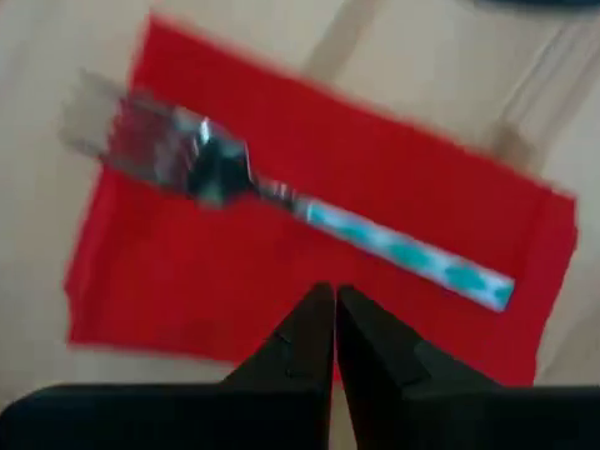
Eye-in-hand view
<question>Which is the more faraway one, the surface at x=98, y=176 or the surface at x=233, y=393?</question>
<answer>surface at x=98, y=176</answer>
<question>Distance to the surface at x=481, y=125 exceeds distance to the surface at x=38, y=75 by how much? (in inches)</question>
<answer>2.7</answer>
<question>Please report the distance between the lens and the surface at x=431, y=169. (in inches)</question>
<answer>7.7</answer>
